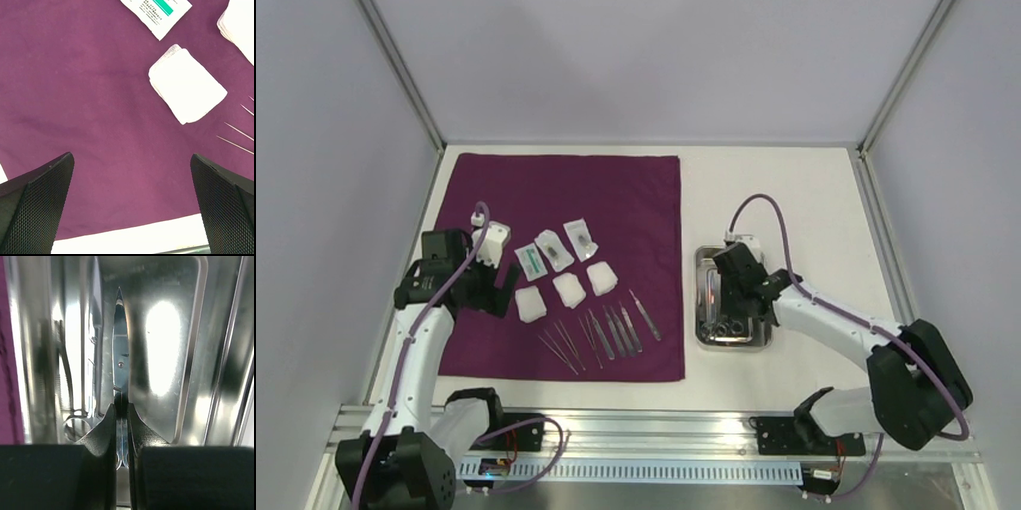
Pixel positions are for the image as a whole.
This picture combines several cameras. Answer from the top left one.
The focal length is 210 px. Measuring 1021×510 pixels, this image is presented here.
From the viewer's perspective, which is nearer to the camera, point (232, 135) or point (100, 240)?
point (232, 135)

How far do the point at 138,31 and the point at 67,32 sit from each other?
7.9 centimetres

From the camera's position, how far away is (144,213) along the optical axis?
271 millimetres

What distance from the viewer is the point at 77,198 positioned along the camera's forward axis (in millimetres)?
267

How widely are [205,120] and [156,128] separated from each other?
5.7 cm

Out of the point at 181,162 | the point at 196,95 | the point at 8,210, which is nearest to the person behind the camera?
the point at 8,210

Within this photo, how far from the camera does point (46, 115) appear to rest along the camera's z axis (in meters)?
0.237

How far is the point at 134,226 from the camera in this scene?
0.275m

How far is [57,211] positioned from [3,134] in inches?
6.88

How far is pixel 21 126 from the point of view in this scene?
243 millimetres

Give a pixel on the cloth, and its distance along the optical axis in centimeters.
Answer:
(76,105), 23.3 centimeters

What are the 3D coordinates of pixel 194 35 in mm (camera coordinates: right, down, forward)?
(71, -98, 217)

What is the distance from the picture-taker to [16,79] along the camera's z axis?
23.6 centimetres

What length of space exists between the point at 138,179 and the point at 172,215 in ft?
0.215

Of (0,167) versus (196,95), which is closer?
(196,95)

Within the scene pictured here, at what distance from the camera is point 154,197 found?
266 millimetres

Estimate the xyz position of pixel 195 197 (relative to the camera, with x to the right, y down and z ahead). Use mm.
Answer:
(86, 89, 257)

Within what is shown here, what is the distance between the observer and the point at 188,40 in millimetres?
219
